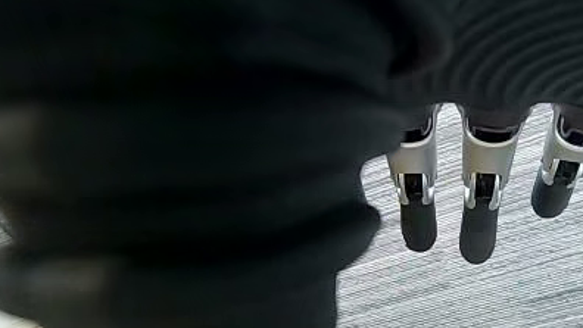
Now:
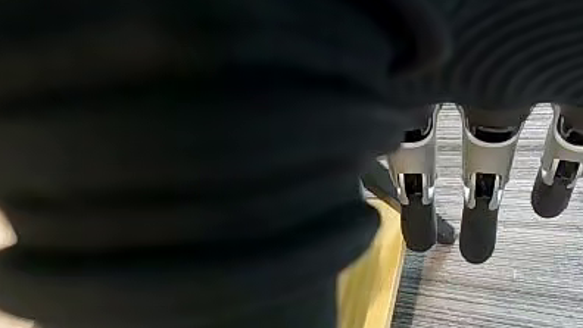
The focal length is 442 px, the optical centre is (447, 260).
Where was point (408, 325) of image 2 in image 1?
out of view
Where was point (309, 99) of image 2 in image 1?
on the gripper
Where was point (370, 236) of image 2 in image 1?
on the gripper
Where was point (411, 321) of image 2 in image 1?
out of view
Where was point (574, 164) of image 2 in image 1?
on the gripper
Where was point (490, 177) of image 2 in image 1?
on the gripper
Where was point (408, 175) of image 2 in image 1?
on the gripper
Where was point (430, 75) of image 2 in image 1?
on the gripper
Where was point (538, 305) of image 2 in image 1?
out of view
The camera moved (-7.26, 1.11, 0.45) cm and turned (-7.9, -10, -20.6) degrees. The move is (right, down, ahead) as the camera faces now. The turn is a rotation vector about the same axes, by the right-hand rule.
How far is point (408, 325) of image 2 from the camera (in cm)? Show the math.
Match in image 1: out of view, so can't triangulate
Depth ≈ 64.8 cm
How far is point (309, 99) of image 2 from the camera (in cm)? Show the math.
Match in image 1: it moves with the camera, so can't triangulate
Depth ≈ 4.5 cm
